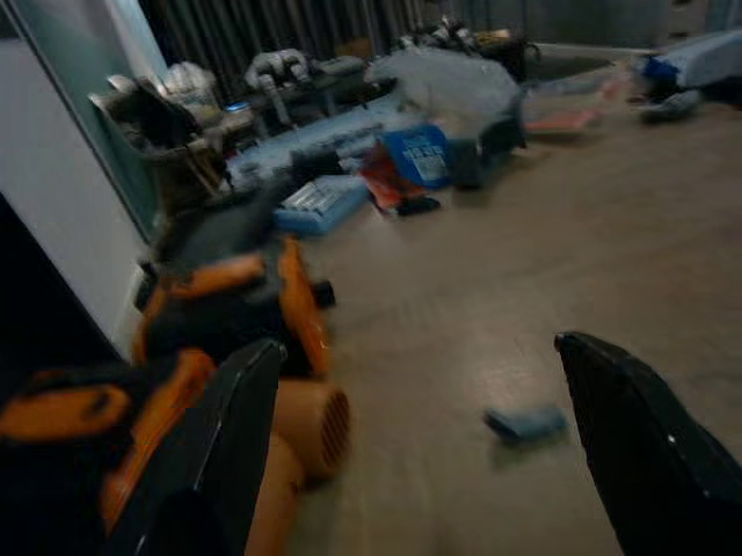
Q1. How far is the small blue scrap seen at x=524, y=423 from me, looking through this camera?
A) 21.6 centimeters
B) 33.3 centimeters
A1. A

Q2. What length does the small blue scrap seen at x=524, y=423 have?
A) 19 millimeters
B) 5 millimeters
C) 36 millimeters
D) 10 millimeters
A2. C

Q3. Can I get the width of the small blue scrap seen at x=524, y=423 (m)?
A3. 0.016 meters

